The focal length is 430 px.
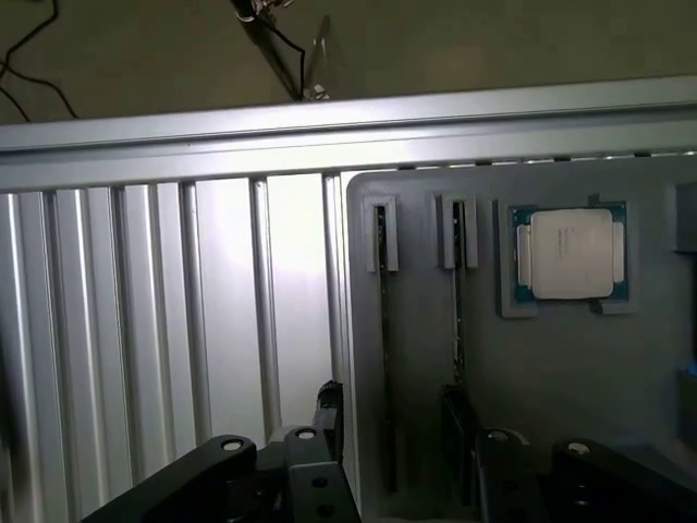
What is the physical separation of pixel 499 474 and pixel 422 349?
0.129m

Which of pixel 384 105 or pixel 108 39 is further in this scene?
pixel 108 39

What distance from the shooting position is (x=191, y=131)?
227 millimetres

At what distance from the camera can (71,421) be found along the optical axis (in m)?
0.240

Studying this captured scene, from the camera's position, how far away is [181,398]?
234 millimetres

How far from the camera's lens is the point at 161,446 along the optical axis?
0.236m

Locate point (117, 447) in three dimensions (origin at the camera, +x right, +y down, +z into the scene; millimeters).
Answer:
(-129, 101, 238)

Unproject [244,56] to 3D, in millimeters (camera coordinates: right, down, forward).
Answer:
(-269, -546, 1106)

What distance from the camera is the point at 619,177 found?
0.208 m

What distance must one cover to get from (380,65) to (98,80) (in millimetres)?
750

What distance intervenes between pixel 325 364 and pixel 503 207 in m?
0.120

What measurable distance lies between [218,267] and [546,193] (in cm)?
17.2

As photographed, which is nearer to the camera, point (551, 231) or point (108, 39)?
point (551, 231)

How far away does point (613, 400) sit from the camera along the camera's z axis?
213 mm

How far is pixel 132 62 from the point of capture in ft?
3.691

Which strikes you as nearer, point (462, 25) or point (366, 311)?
point (366, 311)

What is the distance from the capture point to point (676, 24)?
3.348 ft
